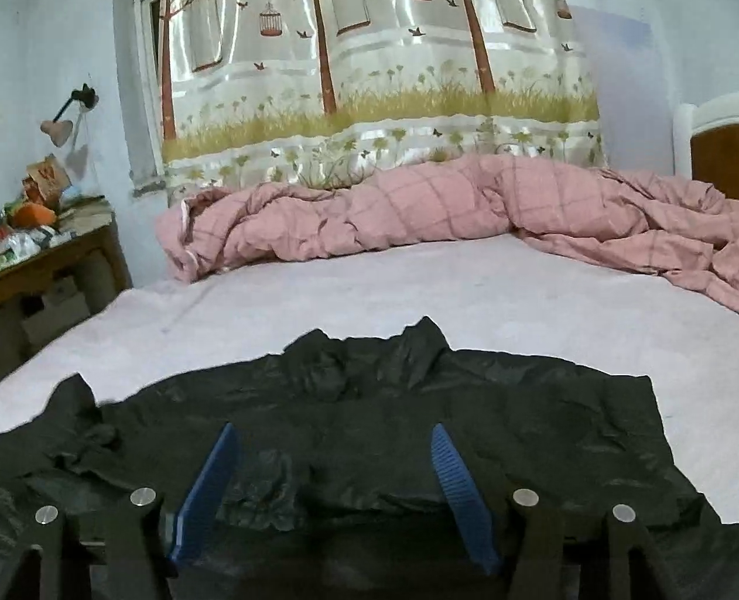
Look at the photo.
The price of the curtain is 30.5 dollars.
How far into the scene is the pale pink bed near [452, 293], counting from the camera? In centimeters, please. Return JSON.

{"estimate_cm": 56.7}

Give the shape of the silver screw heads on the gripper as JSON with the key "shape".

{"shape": "round"}

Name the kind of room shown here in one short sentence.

This is a bedroom.

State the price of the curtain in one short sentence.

The curtain's price is 30.5 dollars.

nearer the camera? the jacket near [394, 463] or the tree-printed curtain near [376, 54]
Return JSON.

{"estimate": "jacket"}

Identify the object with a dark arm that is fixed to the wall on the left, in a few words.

a wall-mounted lamp

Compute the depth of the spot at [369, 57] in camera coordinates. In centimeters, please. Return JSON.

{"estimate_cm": 89.7}

